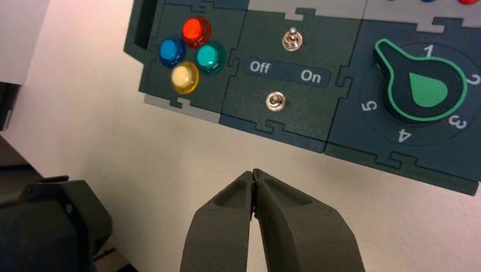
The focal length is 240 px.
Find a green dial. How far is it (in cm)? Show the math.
Position in the image: (422, 85)
Opposite edges: (403, 119), (425, 57)
Apparent size = sqrt((425 - 403)^2 + (119 - 57)^2) = 66 px
True size: about 4.2 cm
Depth = focal length * true size / apparent size = 240 * 4.2 / 66 = 15.3 cm
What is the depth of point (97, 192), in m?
0.42
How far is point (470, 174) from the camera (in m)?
0.16
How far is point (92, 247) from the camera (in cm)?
27.1
